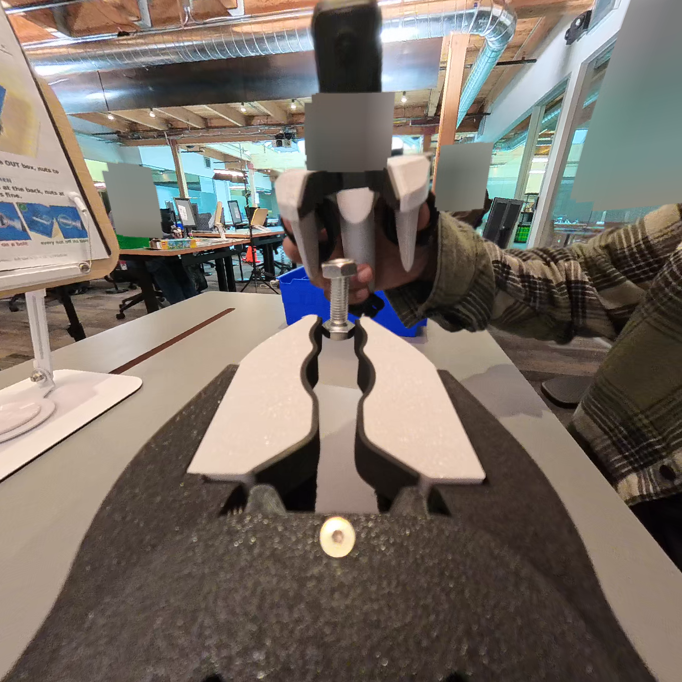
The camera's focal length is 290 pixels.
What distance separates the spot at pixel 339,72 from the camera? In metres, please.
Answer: 0.191 m
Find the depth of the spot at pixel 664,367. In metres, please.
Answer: 0.238 m
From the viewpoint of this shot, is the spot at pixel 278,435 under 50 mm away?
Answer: nope
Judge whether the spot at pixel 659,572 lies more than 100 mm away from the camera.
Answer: yep
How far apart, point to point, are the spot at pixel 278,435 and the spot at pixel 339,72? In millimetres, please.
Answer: 236 mm
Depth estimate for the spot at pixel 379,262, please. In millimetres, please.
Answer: 234 mm
